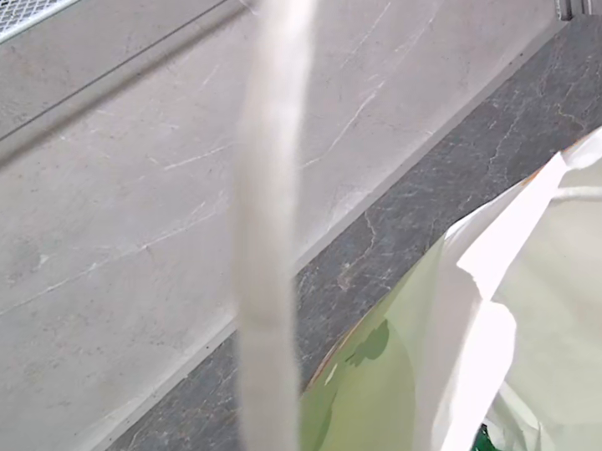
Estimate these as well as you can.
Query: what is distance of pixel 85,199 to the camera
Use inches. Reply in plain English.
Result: The estimated depth of pixel 85,199 from the camera is 19.0 inches.
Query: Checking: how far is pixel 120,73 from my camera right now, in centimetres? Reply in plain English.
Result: From the viewpoint of this photo, pixel 120,73 is 47.4 centimetres away.
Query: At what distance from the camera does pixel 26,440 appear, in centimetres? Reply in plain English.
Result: In this image, the depth of pixel 26,440 is roughly 50.5 centimetres.
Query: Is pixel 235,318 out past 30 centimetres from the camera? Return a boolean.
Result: true
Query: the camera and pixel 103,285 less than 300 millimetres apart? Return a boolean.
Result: false
